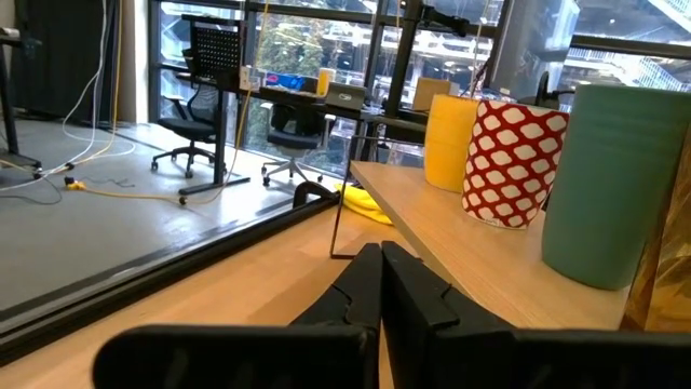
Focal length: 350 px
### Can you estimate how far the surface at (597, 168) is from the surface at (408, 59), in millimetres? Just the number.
1064

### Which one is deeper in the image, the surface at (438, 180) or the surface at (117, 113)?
surface at (117, 113)

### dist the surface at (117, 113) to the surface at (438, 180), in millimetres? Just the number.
4735

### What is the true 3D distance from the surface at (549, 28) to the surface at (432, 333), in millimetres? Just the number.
1354

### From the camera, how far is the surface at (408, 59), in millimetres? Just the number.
1178

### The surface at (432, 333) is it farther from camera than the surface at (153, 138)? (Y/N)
N.

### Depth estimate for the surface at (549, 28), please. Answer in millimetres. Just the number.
1115

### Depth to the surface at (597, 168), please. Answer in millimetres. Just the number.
214

